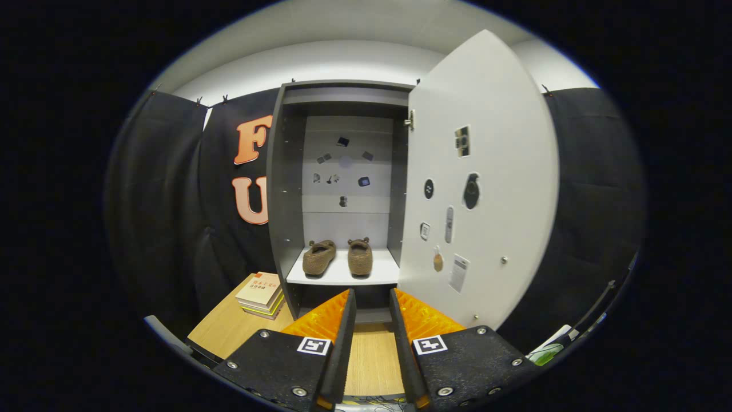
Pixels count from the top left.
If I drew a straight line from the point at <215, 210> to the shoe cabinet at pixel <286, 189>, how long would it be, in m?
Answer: Just about 0.762 m.
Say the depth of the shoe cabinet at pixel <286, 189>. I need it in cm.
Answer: The shoe cabinet at pixel <286, 189> sits about 50.7 cm away.
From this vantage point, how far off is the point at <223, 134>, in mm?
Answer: Estimated at 762 mm.
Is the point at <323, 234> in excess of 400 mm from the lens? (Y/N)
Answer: Y.
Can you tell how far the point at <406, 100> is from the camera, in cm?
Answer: 38.8 cm or so.
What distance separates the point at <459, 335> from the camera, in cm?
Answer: Roughly 6.2 cm.
